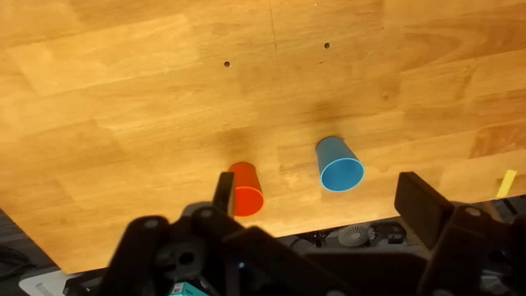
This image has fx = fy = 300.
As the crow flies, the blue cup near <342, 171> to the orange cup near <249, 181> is 18.1 cm.
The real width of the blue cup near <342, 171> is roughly 7.5 cm.
